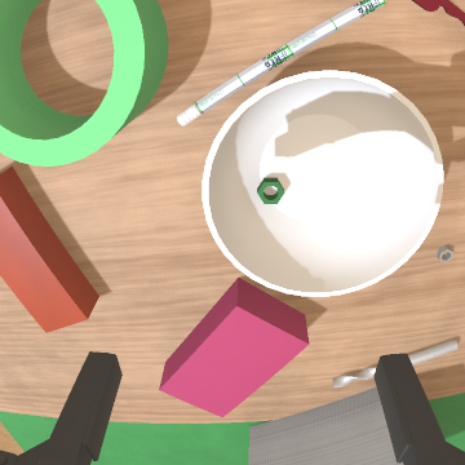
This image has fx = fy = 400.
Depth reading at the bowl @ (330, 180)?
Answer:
8.7 inches.
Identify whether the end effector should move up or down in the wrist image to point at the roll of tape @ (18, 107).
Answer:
Up.
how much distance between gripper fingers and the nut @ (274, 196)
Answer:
4.7 inches.
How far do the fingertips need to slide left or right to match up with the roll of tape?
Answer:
4.8 inches to the left.
